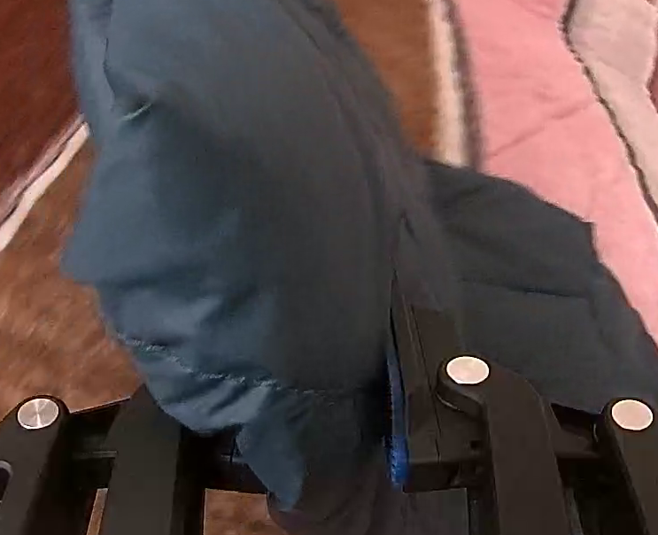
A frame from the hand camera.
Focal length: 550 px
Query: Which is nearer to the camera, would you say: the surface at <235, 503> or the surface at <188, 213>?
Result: The surface at <188, 213>.
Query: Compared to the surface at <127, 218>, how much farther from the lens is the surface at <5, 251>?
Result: About 0.179 m.
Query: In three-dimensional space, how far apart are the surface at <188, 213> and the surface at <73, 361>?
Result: About 0.209 m.
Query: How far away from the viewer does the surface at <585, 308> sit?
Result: About 0.356 m.
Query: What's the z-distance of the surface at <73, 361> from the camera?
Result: About 0.241 m.
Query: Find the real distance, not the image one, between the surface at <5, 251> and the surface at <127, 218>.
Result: About 0.227 m.
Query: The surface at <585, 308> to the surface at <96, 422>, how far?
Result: About 0.350 m.
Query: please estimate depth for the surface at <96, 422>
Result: About 0.081 m.
